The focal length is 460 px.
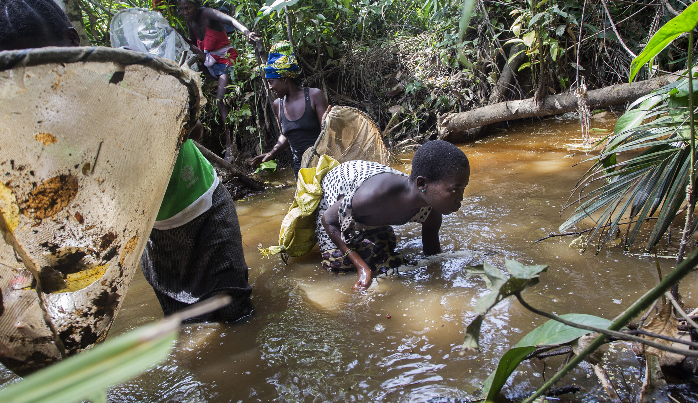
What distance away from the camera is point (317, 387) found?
1683 mm

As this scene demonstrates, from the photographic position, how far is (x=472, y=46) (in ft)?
19.7

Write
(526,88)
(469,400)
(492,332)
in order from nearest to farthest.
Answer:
(469,400), (492,332), (526,88)

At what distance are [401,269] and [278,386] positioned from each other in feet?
3.84

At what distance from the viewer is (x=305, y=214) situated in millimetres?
2896

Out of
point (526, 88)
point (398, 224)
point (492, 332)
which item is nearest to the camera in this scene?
point (492, 332)

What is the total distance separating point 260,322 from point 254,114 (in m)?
4.28

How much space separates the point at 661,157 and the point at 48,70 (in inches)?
85.6

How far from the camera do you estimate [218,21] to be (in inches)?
206

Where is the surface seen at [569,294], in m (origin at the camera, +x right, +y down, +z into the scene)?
(0.95, 0.40, 2.01)

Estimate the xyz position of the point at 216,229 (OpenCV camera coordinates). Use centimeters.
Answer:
(-60, 12, 212)

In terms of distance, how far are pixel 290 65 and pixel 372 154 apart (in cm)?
105

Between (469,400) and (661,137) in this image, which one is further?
(661,137)

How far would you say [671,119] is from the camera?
6.09ft

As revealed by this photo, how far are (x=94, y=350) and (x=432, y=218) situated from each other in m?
2.44

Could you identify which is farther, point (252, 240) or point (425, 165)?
point (252, 240)

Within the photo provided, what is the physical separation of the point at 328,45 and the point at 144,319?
185 inches

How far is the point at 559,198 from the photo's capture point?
10.6 feet

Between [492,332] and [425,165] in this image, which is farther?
[425,165]

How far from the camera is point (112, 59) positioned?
1.05 meters

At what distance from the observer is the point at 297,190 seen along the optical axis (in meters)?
3.04

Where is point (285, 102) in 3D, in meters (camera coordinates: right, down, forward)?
(-0.59, -0.92, 4.29)

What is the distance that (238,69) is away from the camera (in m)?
5.51
